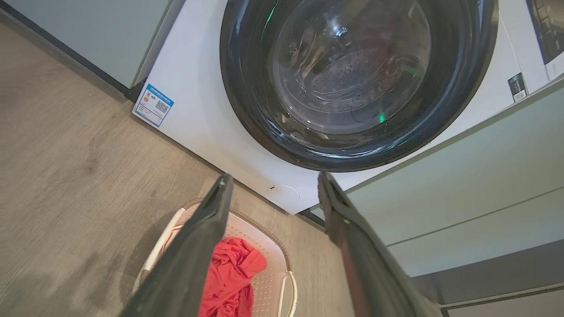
Can you estimate how wide the blue-bordered label at column 153, row 107 actually is?
[1] 1.4 inches [2] 1.9 inches [3] 2.7 inches
-> [3]
Estimate the distance from the camera to the basket at column 269, row 281.
[1] 169.8 inches [2] 82.7 inches [3] 19.6 inches [4] 40.3 inches
-> [3]
How much distance separates the camera from the handle at column 288, row 273?
[1] 18.9 inches [2] 31.8 inches [3] 53.4 inches
-> [1]
In the actual world, the blue-bordered label at column 153, row 107 is how far from the white washing machine at column 300, row 87?
[1] 89.5 inches [2] 14.4 inches [3] 48.7 inches [4] 26.5 inches
-> [2]
